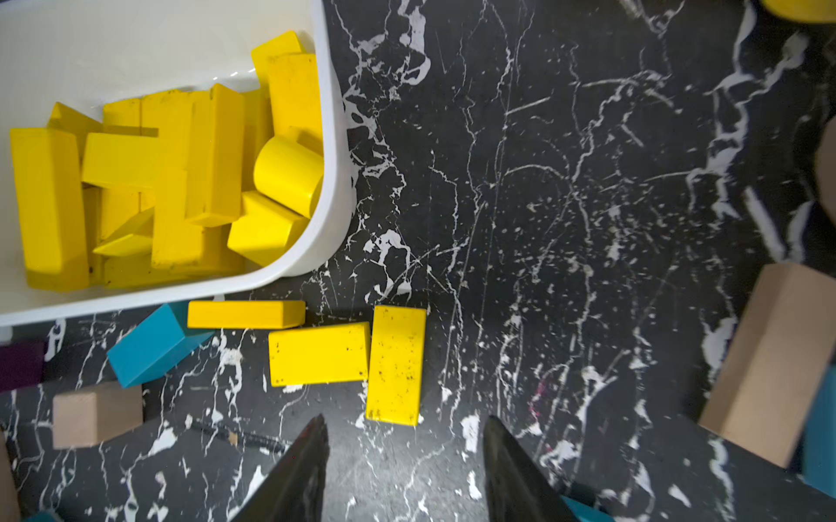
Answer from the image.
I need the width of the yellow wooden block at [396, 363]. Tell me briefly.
That'd be about 3.0 cm.
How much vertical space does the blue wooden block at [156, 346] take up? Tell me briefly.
I'd say 2.6 cm.
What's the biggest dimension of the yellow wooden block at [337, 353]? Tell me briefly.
Best guess, 6.1 cm.
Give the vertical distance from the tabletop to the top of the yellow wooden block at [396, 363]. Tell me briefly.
It reaches 1.6 cm.
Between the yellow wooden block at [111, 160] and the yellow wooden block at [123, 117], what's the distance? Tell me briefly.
3.3 cm
